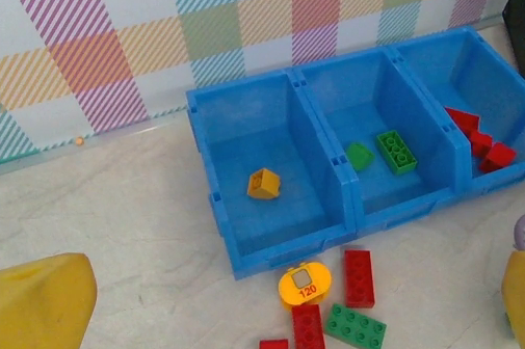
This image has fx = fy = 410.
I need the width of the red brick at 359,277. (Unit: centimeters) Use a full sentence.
The width of the red brick at 359,277 is 3.4 cm.
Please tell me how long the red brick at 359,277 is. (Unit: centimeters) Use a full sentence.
The physical length of the red brick at 359,277 comes to roughly 6.7 cm.
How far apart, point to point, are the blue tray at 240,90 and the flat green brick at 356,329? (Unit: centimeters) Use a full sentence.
The 3D distance between the blue tray and the flat green brick at 356,329 comes to 33.2 cm.
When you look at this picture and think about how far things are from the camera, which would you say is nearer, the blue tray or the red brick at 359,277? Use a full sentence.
In this photo, of the blue tray and the red brick at 359,277, the one closer to the camera is the red brick.
